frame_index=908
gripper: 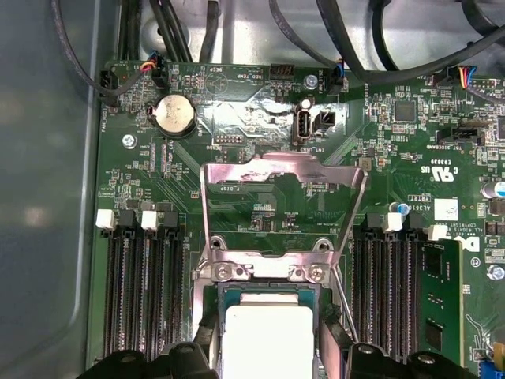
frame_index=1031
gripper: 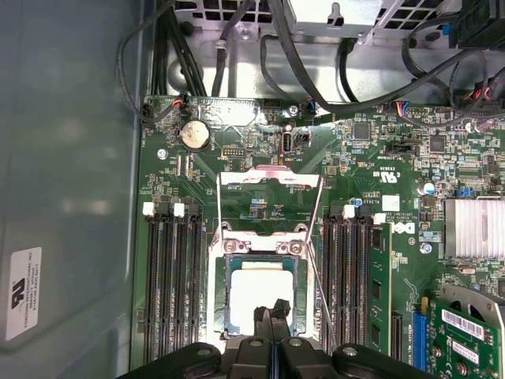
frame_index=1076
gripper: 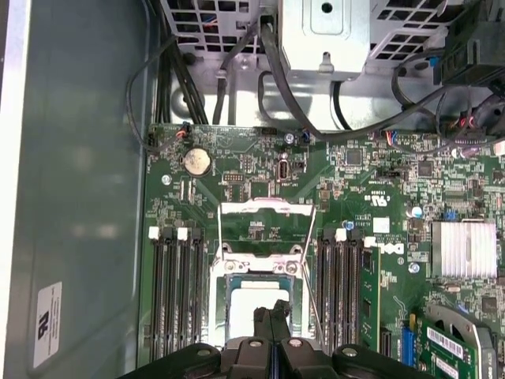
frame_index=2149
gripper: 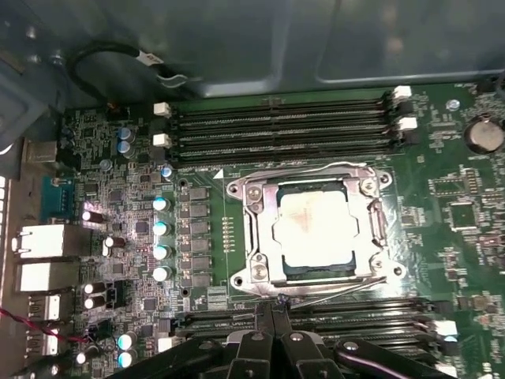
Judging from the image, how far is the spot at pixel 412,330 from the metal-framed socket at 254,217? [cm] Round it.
11 centimetres.

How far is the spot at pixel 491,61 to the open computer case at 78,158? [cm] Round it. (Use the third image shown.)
23 centimetres.

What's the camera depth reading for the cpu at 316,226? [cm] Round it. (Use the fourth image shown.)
18 centimetres.

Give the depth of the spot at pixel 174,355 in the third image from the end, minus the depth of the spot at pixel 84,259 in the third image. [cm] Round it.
-6 centimetres.

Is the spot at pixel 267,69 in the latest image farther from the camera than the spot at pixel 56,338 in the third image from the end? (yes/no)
Yes.

